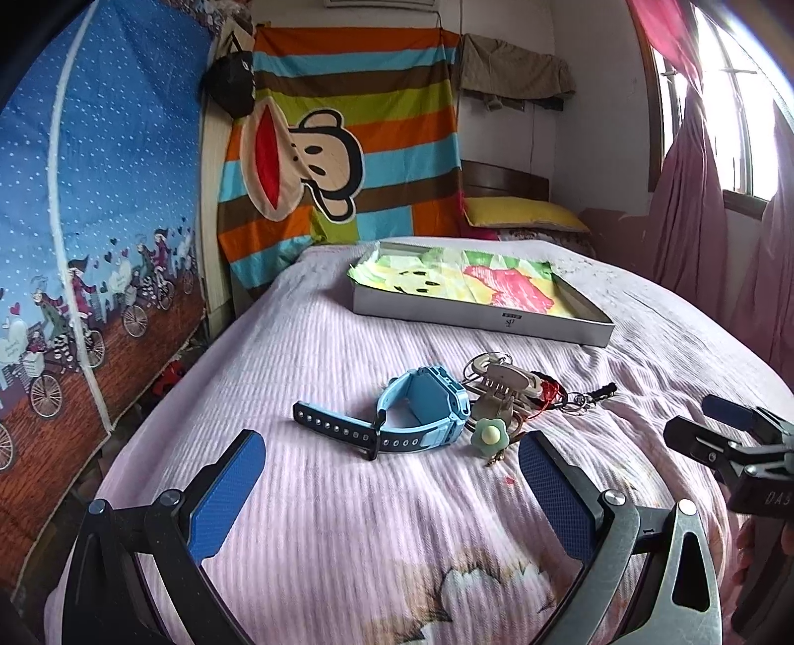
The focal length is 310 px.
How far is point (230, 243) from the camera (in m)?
1.246
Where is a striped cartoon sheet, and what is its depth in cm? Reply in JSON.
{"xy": [346, 151], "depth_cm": 139.4}
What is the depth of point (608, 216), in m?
1.199
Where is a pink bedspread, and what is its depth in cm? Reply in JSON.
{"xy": [431, 547], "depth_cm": 12.4}
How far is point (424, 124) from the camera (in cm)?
138.7
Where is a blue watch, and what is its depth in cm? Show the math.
Position in the image: (436, 397)
Edge pixels: (323, 435), (468, 397)
Apparent size = √((468 − 323)² + (435 − 397)²) = 150 px
Physical size ≈ 9.2 cm
Depth = focal length × physical size / apparent size = 310 × 9.2 / 150 = 19.0 cm
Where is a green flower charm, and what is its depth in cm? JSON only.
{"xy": [489, 437], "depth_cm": 17.5}
